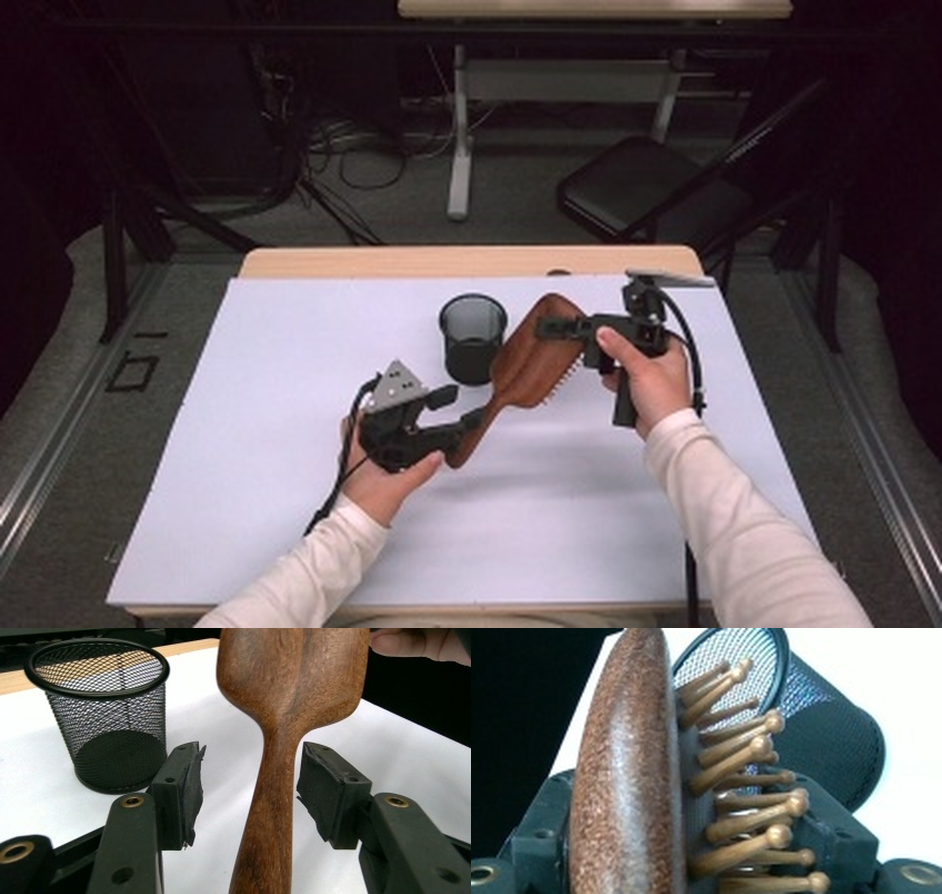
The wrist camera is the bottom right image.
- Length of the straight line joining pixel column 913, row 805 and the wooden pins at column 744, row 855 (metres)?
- Around 0.181 metres.
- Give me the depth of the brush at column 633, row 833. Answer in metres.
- Around 0.061 metres.
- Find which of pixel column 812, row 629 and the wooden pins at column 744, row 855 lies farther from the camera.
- Pixel column 812, row 629.
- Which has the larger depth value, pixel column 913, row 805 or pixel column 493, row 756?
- Pixel column 493, row 756.
